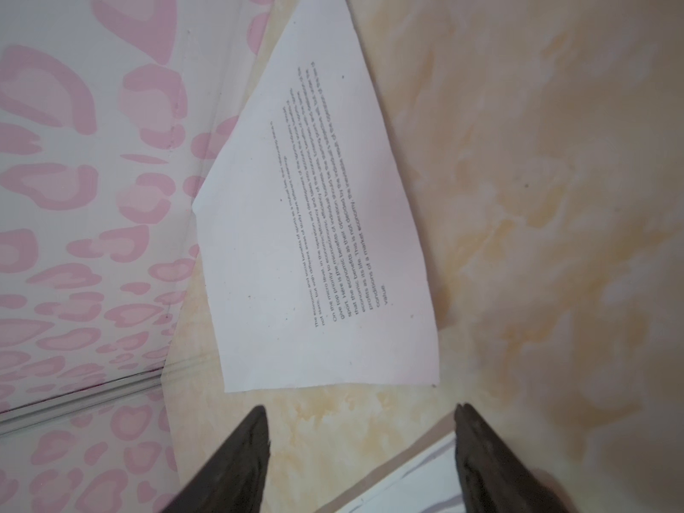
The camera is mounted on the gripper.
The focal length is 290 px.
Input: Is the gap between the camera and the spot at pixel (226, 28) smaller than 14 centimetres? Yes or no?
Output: no
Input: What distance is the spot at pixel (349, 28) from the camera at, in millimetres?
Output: 147 millimetres
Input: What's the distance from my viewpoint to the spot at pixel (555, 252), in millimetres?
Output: 86 millimetres
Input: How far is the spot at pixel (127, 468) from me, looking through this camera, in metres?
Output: 0.618 metres
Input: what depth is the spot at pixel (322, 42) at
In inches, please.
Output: 6.4 inches
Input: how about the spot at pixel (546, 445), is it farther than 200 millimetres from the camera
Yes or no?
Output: no
